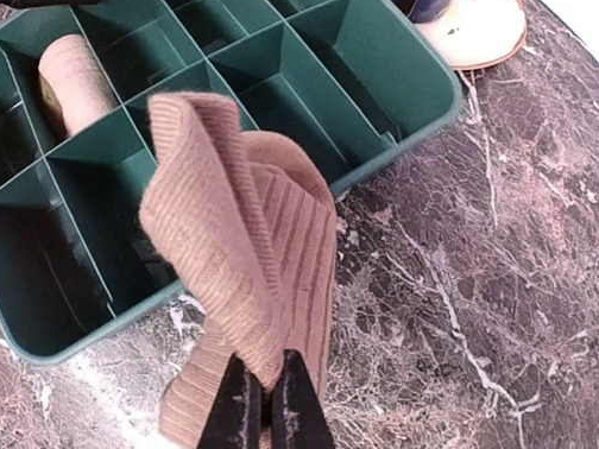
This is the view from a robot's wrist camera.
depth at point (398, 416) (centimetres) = 26.7
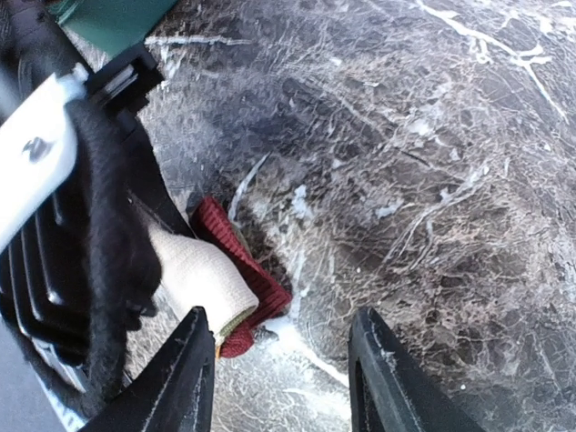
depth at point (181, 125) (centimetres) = 21.0
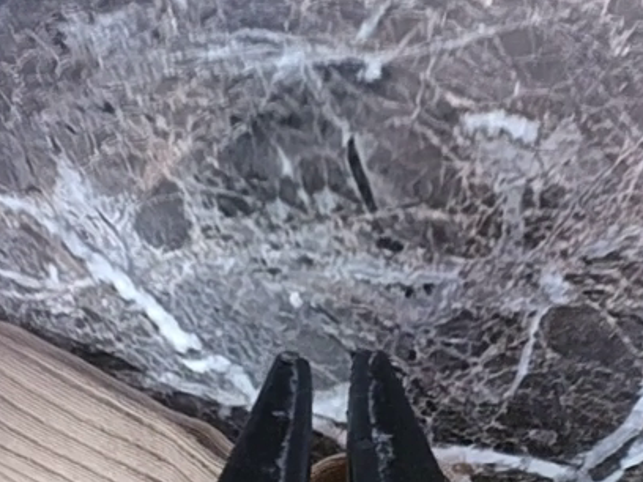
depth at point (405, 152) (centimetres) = 11.2
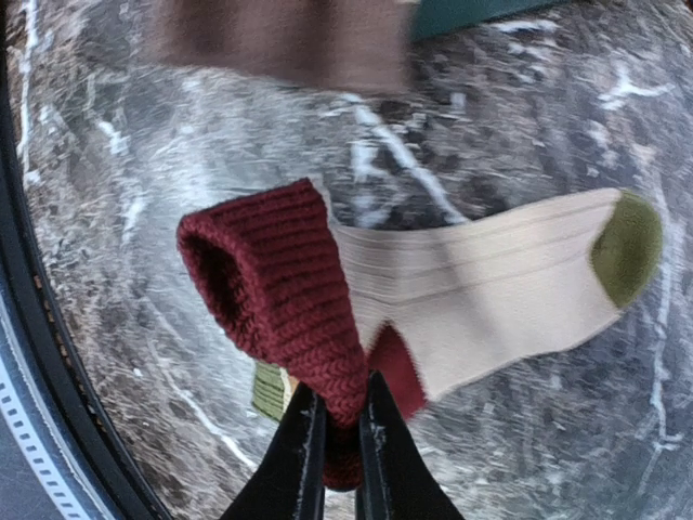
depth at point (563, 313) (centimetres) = 16.1
